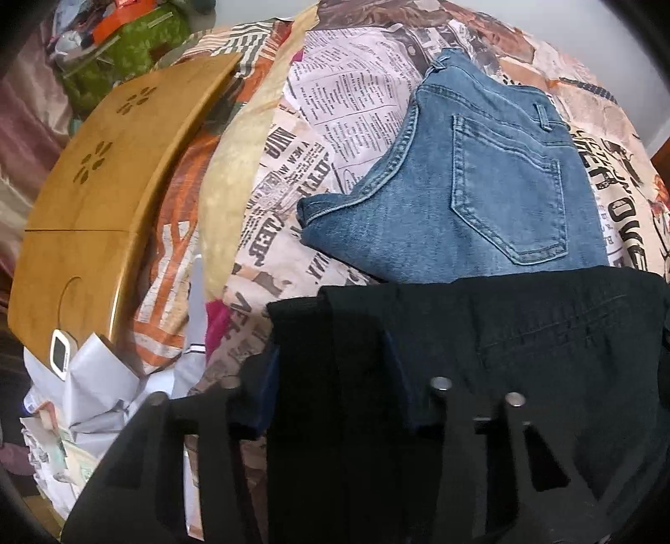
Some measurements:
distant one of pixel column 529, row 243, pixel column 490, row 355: Pixel column 529, row 243.
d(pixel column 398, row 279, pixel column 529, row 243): 11 cm.
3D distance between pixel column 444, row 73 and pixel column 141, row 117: 38 cm.
